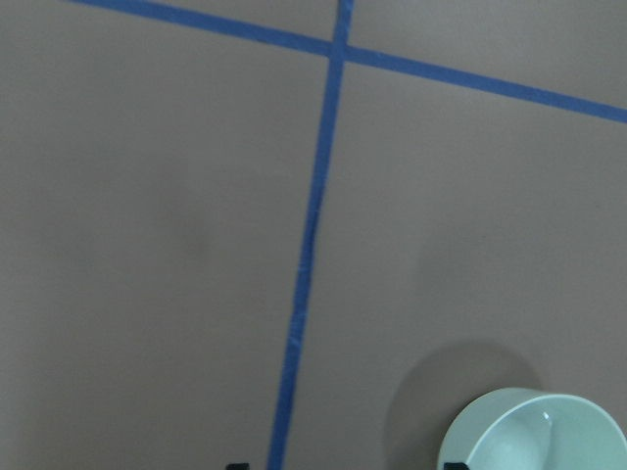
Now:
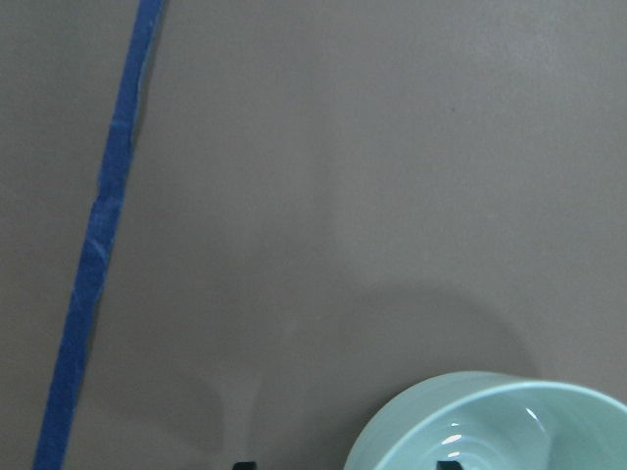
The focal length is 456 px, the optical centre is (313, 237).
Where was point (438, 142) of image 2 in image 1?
[476, 256]
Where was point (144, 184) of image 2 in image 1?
[318, 302]
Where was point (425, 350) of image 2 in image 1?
[479, 377]
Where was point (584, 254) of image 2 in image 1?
[562, 310]
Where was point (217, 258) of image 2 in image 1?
[361, 339]
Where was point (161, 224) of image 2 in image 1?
[329, 324]
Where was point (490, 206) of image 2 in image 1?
[508, 289]
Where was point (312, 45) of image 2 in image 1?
[403, 211]
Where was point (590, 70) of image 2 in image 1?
[557, 204]
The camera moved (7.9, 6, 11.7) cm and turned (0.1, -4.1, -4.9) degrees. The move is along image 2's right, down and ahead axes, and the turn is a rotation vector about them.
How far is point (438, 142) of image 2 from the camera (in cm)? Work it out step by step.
In image 1: (476, 256)
Lens distortion: small
With the camera's turn undone = (476, 256) rotated by (-0.1, 4.1, 4.9) degrees = (511, 273)
Shift in y = 273 − 142 = 131 px
Pixels from centre = 273 − 237 = 36 px
Depth = (focal length × move down − pixels from centre × move ahead) / shift = (456 × 6 − 36 × 11.7) / 131 = (2736 − 421.2) / 131 = 2314.8 / 131 = 17.7 cm
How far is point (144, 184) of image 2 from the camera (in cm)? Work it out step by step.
In image 1: (318, 302)
Lens distortion: small
With the camera's turn undone = (318, 302) rotated by (-0.1, 4.1, 4.9) degrees = (345, 305)
Shift in x = 345 − 144 = 201 px
Pixels from centre = 345 − 313 = 32 px
Depth = (focal length × move right − pixels from centre × move ahead) / shift = (456 × 7.9 − 32 × 11.7) / 201 = (3602.4 − 374.4) / 201 = 3228 / 201 = 16.1 cm
